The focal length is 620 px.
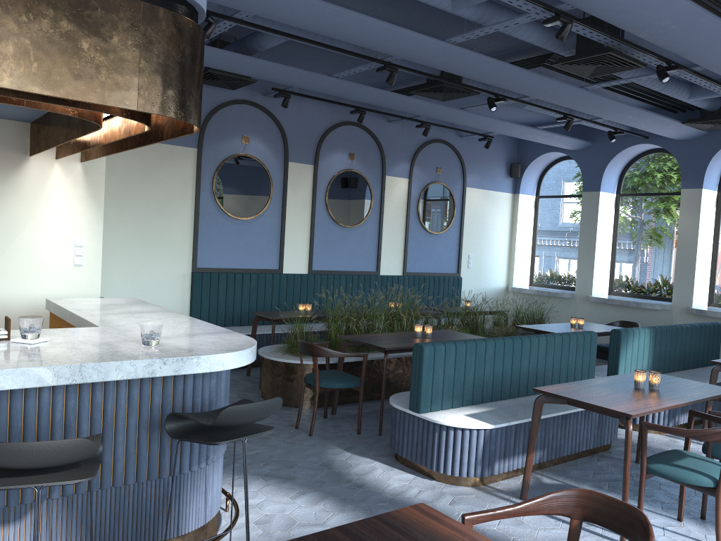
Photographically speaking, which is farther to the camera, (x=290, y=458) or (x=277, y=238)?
(x=277, y=238)

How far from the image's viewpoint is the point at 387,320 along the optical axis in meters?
6.95

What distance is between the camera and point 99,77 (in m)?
2.78

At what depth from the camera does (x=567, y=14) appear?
15.6 ft

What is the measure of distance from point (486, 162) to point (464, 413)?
23.5 feet

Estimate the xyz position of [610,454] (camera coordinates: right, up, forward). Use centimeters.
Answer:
(209, -154, 522)

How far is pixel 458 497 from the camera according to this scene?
13.6ft

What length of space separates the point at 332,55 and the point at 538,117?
438 centimetres

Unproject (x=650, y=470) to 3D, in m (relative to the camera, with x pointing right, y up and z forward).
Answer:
(1.69, -1.16, 3.62)

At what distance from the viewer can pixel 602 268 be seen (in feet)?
33.7

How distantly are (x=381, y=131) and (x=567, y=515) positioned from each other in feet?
25.5

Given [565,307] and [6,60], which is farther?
[565,307]

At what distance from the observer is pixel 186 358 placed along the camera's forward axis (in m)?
2.79

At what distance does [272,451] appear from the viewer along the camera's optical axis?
4811 millimetres

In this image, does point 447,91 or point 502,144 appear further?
point 502,144

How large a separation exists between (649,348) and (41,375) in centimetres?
575

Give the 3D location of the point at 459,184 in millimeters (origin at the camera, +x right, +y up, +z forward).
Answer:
(1672, 1446, 10552)

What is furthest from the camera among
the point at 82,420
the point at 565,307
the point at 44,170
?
the point at 565,307

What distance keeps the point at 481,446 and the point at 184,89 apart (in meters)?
2.96

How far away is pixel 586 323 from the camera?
816 cm

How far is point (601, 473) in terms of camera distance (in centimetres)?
476

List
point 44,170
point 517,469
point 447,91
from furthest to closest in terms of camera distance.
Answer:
point 447,91 → point 44,170 → point 517,469

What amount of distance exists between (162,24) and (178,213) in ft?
16.1
